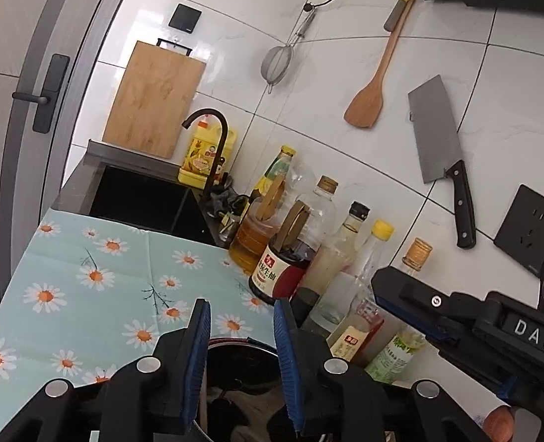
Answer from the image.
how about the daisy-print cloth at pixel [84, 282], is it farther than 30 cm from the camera yes
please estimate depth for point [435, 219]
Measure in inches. 16.3 in
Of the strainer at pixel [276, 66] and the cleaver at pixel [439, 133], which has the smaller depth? the cleaver
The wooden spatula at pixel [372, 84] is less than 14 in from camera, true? no
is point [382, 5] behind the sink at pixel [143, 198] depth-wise no
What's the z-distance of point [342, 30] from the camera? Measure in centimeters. 71.7 cm
